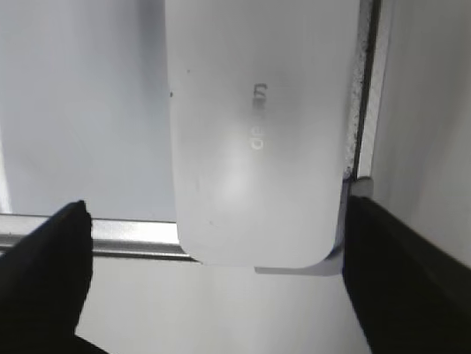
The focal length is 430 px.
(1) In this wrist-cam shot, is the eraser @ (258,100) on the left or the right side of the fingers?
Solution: right
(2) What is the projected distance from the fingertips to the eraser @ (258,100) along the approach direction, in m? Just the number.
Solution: 0.056
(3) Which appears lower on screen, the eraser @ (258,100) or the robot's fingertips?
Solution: the robot's fingertips
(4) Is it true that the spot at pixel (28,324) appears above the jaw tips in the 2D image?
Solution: no
